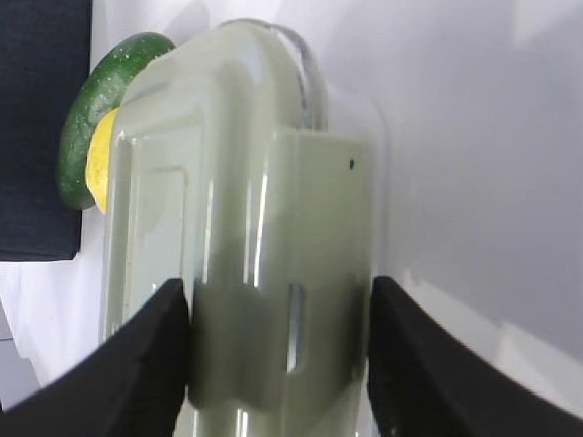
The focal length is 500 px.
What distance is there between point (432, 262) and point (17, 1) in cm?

I'd say 38.1 cm.

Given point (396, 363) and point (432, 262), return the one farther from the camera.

Probably point (432, 262).

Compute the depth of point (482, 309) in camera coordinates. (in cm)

It's about 13.2 cm away.

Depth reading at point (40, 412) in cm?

It's about 6.9 cm away.

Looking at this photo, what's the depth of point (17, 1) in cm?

I'd estimate 37.2 cm.

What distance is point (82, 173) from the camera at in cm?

Looks like 30.6 cm.

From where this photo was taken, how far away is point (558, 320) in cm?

About 11.7 cm from the camera.

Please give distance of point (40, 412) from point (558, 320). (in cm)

Roughly 10.7 cm.

